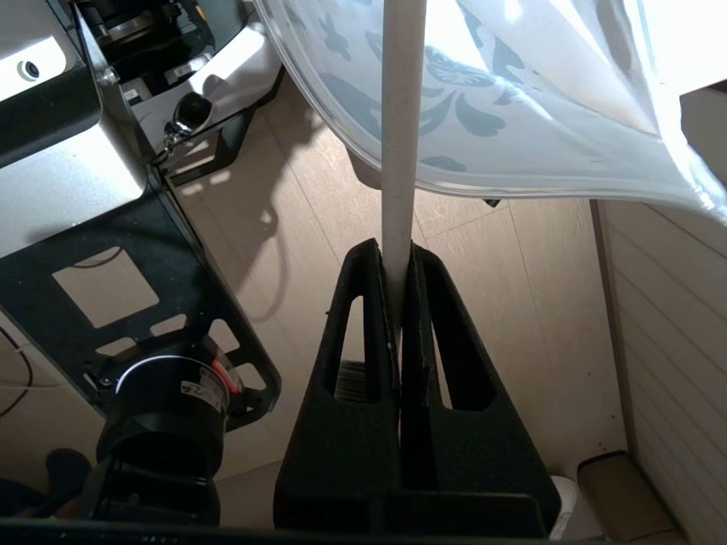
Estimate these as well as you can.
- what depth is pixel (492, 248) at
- approx. 1201 millimetres
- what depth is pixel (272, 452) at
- approx. 1509 millimetres
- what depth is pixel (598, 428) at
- approx. 1579 millimetres
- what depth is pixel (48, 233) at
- approx. 326 millimetres
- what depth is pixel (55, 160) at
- approx. 303 millimetres
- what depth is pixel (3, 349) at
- approx. 1199 millimetres
